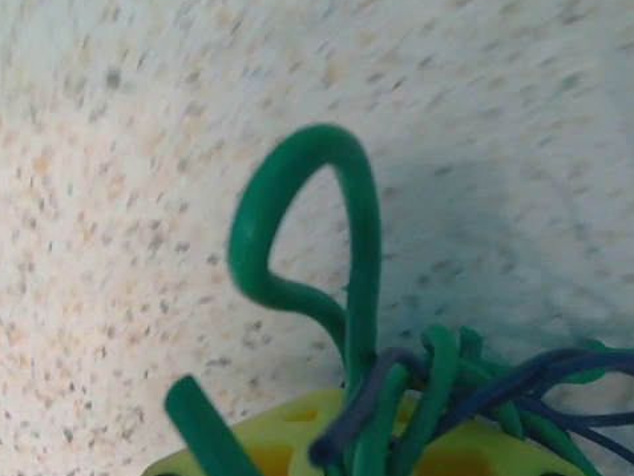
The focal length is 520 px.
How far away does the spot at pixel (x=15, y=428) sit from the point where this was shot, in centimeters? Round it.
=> 13 cm
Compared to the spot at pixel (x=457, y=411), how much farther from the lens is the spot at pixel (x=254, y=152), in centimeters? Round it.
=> 4 cm
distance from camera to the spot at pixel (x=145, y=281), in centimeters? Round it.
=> 12 cm
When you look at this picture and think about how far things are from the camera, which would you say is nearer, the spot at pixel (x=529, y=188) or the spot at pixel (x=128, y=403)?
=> the spot at pixel (x=529, y=188)
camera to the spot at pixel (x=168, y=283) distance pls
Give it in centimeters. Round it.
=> 12 cm
